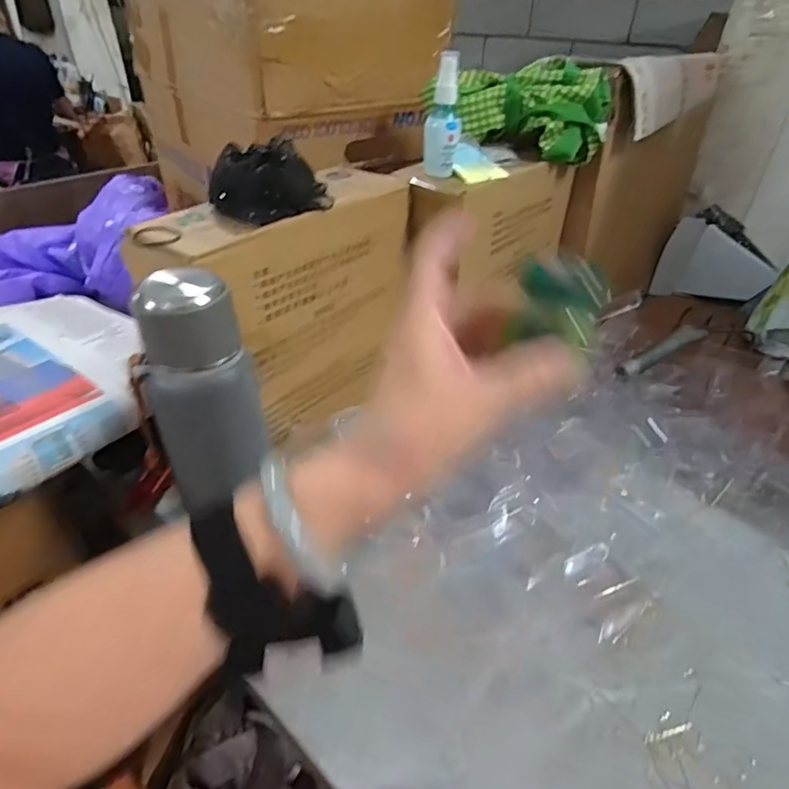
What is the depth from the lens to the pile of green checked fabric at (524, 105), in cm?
67.8
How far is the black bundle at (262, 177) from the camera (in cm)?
49.1
